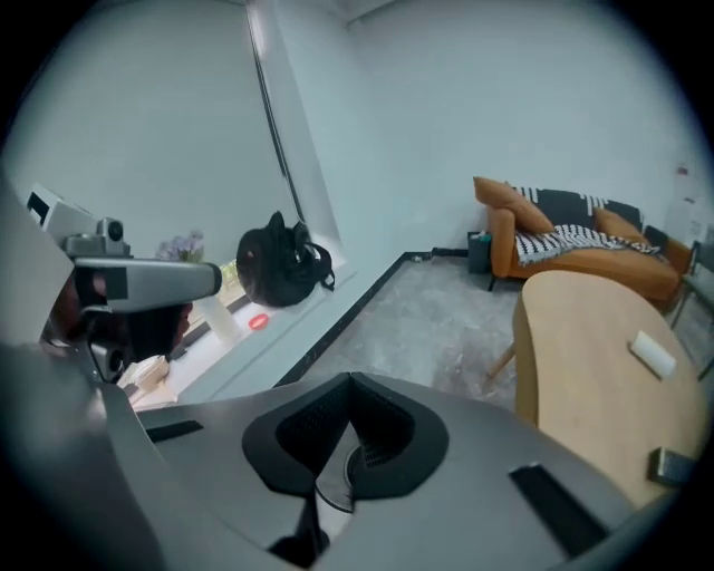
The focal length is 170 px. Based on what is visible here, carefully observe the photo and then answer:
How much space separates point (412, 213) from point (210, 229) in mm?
1622

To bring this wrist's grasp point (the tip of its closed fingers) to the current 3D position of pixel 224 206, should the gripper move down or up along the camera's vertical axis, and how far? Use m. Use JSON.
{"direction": "up", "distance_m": 0.433}

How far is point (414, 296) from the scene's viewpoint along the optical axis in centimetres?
116.8

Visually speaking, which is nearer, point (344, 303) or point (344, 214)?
point (344, 214)

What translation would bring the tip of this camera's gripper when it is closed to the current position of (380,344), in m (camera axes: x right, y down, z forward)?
(0.158, 0.240, 0.767)

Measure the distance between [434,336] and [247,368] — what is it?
0.88 metres

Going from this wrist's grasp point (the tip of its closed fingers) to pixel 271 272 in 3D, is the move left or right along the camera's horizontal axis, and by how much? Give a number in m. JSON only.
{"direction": "left", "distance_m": 0.291}

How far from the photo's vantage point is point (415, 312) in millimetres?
1014

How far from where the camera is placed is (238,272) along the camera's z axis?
2.120 feet

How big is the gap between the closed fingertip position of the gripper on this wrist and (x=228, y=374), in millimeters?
641

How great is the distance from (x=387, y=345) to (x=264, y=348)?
0.59m

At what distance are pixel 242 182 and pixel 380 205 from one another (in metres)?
0.96

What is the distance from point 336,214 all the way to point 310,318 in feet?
1.83

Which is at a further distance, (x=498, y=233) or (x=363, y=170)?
(x=363, y=170)

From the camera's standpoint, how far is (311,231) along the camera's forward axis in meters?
0.99

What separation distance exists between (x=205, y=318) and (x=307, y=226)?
2.451ft

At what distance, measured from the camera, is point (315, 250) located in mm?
850

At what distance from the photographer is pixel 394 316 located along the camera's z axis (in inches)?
40.82

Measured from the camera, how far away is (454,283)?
1160 mm

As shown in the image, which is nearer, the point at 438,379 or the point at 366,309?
the point at 438,379

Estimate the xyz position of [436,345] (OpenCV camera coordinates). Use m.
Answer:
(0.417, 0.277, 0.766)

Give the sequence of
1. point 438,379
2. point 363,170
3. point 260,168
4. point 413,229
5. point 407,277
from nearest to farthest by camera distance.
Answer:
point 438,379 → point 260,168 → point 363,170 → point 407,277 → point 413,229

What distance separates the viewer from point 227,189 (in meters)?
0.61

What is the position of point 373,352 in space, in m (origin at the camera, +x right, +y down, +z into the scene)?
(0.105, 0.326, 0.832)

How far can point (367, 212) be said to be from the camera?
1.09m

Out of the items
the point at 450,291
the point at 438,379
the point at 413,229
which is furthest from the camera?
the point at 413,229

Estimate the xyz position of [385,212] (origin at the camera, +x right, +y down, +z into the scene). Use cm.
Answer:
(26.7, -63.2, 129.8)
